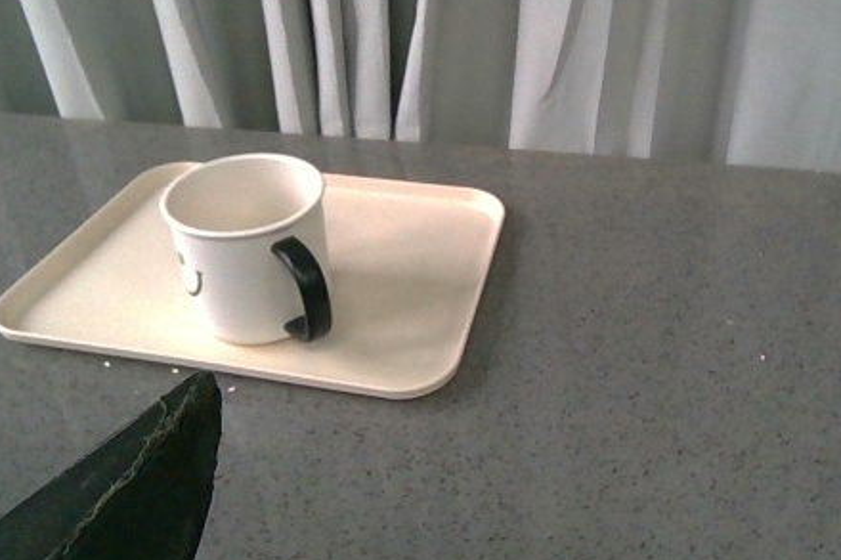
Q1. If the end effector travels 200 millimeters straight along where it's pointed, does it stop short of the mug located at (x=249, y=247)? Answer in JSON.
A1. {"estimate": true}

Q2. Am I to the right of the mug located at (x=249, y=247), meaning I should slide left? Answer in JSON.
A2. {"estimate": true}

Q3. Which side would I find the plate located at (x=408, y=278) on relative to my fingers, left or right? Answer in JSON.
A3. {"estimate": "left"}

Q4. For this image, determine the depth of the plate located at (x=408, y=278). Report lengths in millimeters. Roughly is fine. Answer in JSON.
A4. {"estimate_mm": 526}

